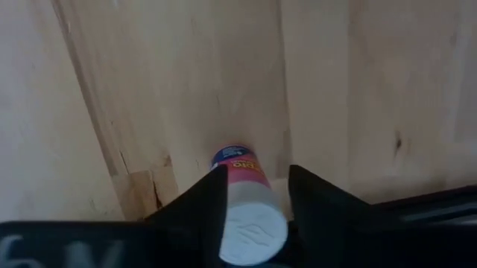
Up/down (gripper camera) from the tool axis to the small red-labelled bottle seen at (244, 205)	down
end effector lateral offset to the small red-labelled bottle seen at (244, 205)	0.3 inches to the left
